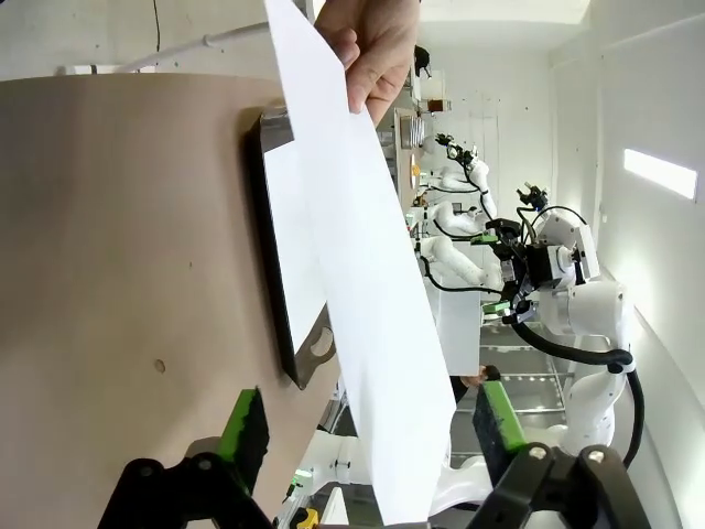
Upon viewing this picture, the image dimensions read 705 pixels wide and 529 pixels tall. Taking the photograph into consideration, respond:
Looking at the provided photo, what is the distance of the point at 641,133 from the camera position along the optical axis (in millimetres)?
2224

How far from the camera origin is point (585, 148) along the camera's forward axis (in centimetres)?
323.7

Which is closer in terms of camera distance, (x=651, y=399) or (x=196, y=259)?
(x=196, y=259)

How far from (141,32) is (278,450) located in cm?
154.4

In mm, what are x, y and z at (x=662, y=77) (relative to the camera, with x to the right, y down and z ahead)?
(1990, -1339, 1784)

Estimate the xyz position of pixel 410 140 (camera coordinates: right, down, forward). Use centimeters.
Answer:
(30.5, -82.0, 217.2)

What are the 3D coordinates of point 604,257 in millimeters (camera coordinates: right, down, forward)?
(2223, -232, 3103)

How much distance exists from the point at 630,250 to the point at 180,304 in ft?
10.740

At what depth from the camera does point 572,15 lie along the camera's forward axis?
8.636ft

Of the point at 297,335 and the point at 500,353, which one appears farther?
the point at 500,353

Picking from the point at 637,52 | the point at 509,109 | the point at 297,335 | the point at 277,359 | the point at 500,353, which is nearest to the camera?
the point at 277,359

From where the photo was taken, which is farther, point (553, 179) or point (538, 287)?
point (553, 179)

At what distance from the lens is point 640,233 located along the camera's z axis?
2.454m

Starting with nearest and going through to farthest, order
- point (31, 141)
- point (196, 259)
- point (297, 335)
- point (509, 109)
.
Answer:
point (31, 141), point (196, 259), point (297, 335), point (509, 109)

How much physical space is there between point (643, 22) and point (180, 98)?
10.001ft

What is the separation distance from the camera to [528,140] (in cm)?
399.5

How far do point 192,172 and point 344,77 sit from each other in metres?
0.199

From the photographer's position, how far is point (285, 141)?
0.546 m

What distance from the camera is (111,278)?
0.259 metres

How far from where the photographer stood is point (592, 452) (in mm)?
92

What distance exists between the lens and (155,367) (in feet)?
1.006

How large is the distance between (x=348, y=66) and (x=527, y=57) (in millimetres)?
4531

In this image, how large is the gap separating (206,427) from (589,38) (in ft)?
12.906
